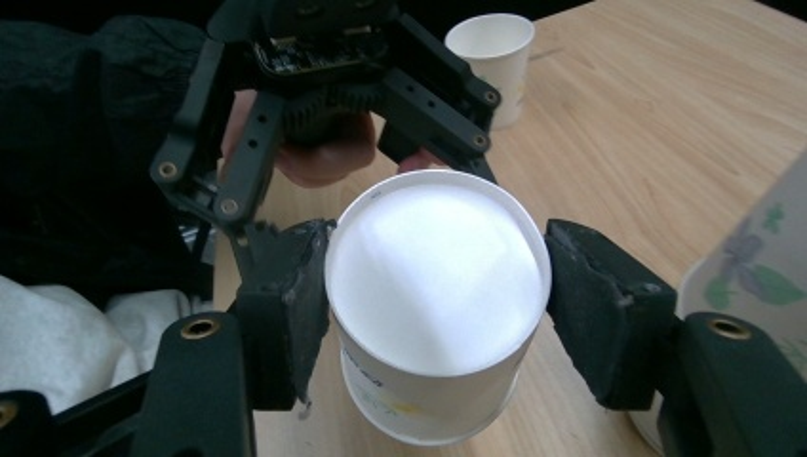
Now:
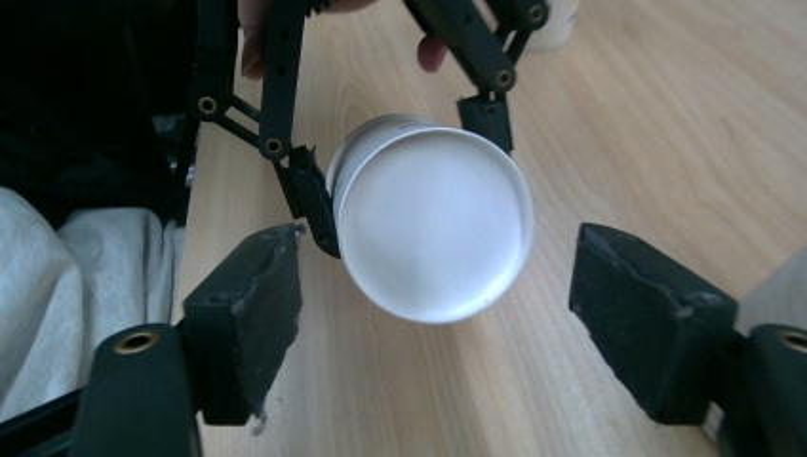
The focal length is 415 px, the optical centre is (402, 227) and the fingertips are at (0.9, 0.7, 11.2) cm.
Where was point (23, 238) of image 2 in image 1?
[90, 331]
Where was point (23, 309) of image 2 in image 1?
[96, 389]
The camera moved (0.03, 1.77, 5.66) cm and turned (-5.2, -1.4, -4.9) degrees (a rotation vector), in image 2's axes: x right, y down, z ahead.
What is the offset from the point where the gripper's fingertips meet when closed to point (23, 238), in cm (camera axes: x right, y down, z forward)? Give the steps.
Match in image 1: (90, 331)
Lens distortion: small
With the camera's turn undone = (90, 331) rotated by (5.2, 1.4, 4.9) degrees = (104, 265)
Disparity in x = 104 - 23 = 81 px
Pixels from centre = 104 - 402 = -298 px
Depth = (focal length * move right - pixels from centre * move ahead) / disparity = (415 * 0.03 - (-298) * 5.66) / 81 = (12.45 - (-1686.68)) / 81 = 1699.13 / 81 = 21.0 cm
Right of the camera: about -19.4 cm
Down from the camera: about 0.6 cm
Offset = (right, down, depth) - fingertips = (-19.4, 0.6, 21.0) - (0.9, 0.7, 11.2) = (-20.3, -0.1, 9.8) cm
If I closed now, would that point be between the fingertips? no
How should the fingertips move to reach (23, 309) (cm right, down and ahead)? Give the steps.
Match in image 1: (96, 389)
Lens distortion: small
With the camera's turn undone = (96, 389) rotated by (5.2, 1.4, 4.9) degrees = (109, 320)
Disparity in x = 109 - 23 = 86 px
Pixels from centre = 109 - 402 = -293 px
Depth = (focal length * move right - pixels from centre * move ahead) / disparity = (415 * 0.03 - (-293) * 5.66) / 86 = (12.45 - (-1658.38)) / 86 = 1670.83 / 86 = 19.4 cm
Right of the camera: about -17.9 cm
Down from the camera: about 3.8 cm
Offset = (right, down, depth) - fingertips = (-17.9, 3.8, 19.4) - (0.9, 0.7, 11.2) = (-18.8, 3.1, 8.2) cm
If I closed now, would that point be between the fingertips? no
